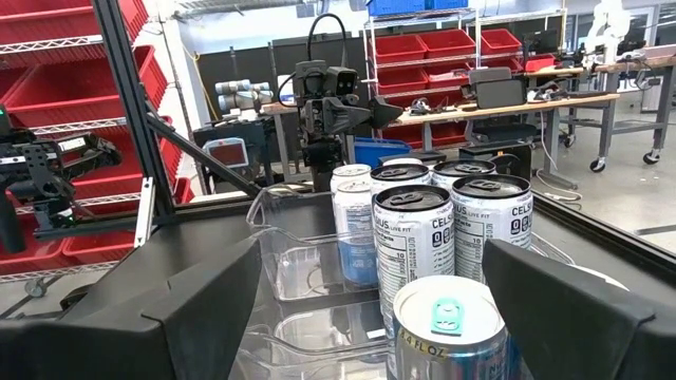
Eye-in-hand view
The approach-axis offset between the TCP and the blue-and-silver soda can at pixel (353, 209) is 26cm.
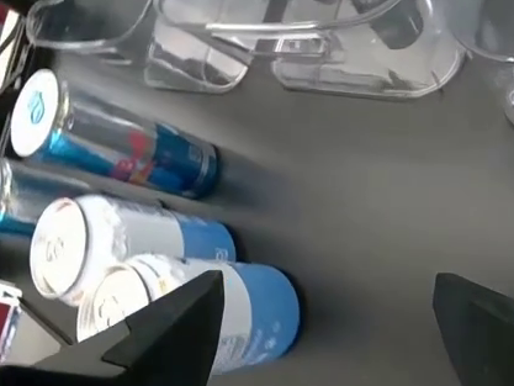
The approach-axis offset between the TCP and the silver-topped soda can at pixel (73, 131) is 14cm.
